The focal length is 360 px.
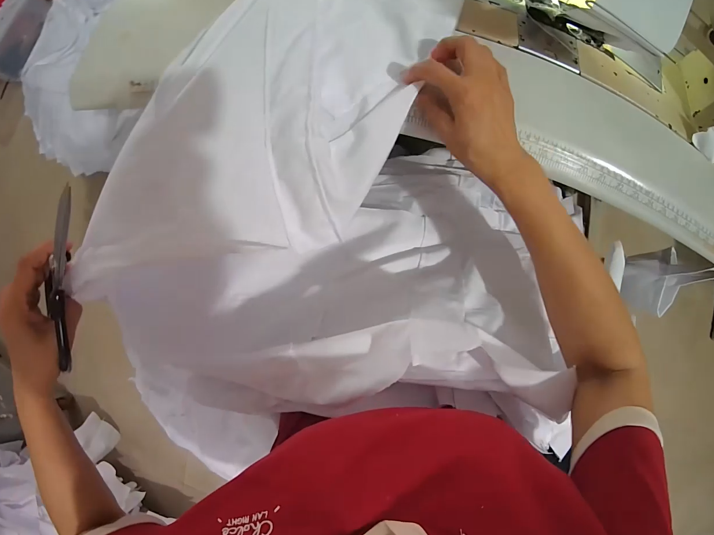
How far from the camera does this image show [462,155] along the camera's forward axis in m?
0.28

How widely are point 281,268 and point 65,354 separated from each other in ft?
0.83

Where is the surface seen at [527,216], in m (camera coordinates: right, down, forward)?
(0.141, -0.043, 0.271)

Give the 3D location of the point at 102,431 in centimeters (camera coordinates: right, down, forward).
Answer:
(-86.1, 55.5, 89.9)

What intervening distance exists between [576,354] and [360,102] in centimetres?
29.8

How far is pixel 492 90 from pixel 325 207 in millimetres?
178

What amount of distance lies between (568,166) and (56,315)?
18.06 inches

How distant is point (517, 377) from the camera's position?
24.8 centimetres

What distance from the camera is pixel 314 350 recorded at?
0.29 m

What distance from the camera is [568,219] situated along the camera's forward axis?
26.8 cm

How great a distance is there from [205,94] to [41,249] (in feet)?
0.58

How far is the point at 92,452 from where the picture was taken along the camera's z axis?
0.81 metres

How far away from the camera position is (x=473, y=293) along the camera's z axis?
338 mm

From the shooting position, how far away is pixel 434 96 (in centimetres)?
28.3

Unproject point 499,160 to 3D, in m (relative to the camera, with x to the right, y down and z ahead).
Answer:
(0.116, -0.087, 0.265)

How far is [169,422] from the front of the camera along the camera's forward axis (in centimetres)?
49.9

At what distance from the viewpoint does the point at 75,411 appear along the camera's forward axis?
997mm
